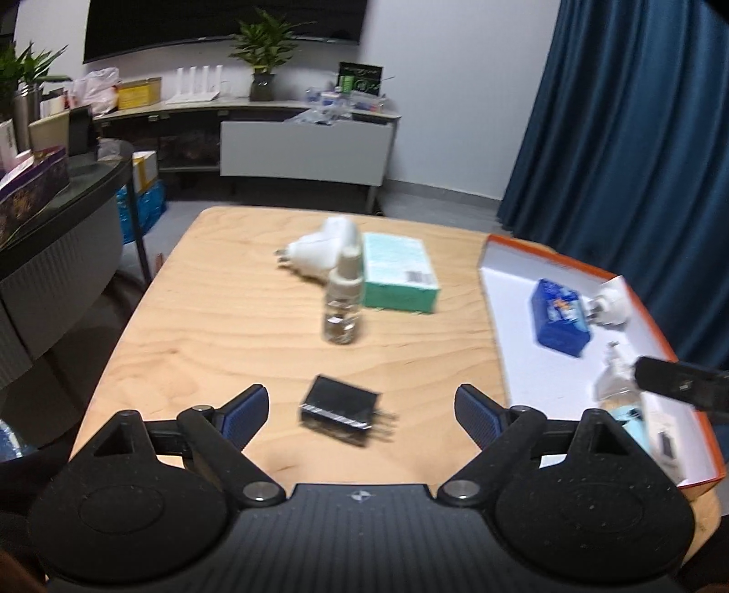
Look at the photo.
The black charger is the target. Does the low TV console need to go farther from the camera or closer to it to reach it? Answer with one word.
Closer.
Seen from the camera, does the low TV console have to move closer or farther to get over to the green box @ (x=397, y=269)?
Closer.
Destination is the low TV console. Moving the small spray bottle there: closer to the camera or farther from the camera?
Farther.
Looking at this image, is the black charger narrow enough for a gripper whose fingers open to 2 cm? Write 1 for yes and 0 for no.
0
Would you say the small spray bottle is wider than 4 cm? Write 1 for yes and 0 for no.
0
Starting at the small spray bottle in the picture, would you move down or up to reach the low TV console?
Up.
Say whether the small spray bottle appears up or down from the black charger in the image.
Up.
